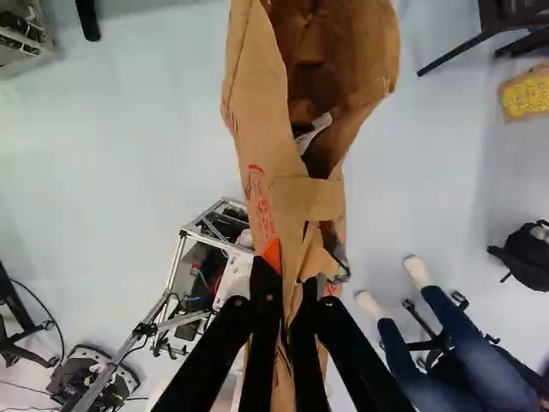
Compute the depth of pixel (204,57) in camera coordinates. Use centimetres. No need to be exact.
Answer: Around 101 centimetres
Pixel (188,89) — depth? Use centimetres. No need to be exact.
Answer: Around 105 centimetres
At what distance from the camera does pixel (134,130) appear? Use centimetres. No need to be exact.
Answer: Around 110 centimetres
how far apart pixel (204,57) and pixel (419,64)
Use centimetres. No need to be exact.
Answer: Around 109 centimetres
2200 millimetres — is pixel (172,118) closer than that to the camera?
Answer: Yes
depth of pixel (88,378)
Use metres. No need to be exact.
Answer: Around 1.39 metres
